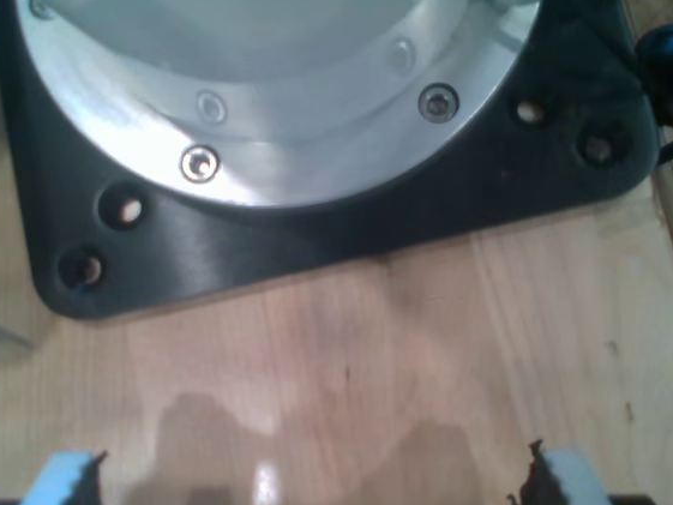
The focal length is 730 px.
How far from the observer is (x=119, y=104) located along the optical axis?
162 mm

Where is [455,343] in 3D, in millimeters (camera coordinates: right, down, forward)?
(27, 21, 167)

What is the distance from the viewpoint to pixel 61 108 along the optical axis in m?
0.165

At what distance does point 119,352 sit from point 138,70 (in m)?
0.082

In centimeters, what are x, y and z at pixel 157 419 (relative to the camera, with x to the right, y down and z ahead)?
(-4.2, 3.9, 17.0)

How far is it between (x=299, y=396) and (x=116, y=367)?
0.044 meters

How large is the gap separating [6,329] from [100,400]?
0.029 metres

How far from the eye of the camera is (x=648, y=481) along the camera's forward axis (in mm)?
161

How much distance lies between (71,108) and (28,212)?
2.8cm

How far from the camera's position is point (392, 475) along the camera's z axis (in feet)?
0.539

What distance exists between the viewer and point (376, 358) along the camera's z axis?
0.168m

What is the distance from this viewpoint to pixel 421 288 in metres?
0.169

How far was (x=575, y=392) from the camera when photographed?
0.539 ft

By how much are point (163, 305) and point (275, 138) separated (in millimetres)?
59

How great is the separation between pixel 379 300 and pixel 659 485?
7.3cm

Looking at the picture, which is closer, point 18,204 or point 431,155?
point 431,155

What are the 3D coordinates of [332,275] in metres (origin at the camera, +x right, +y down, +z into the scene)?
(-0.001, 0.005, 0.171)

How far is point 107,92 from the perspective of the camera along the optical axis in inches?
6.43

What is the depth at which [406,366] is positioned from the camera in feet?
0.548
